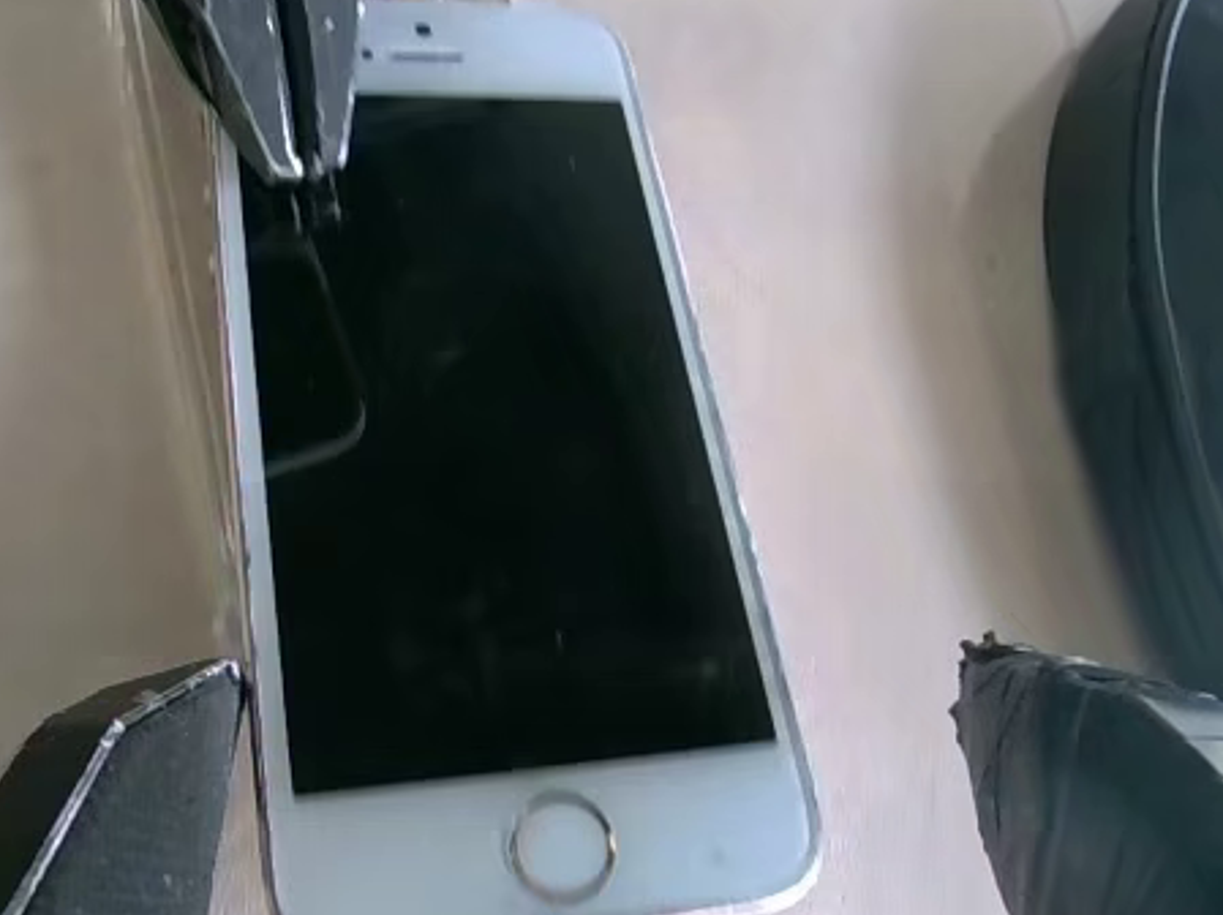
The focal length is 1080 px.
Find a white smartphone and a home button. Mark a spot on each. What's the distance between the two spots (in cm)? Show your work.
White smartphone: at (527, 728), depth ≈ 11.0 cm
Home button: at (562, 837), depth ≈ 10.8 cm
Difference across the image ≈ 1.1 cm
Depth difference = 11.0 − 10.8 = 0.2 cm
Total distance = √(difference across the image² + depth difference²) = √(1.1² + 0.2²) = 1.1 cm
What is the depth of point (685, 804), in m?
0.112
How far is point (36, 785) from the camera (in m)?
0.070
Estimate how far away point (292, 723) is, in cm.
10.5
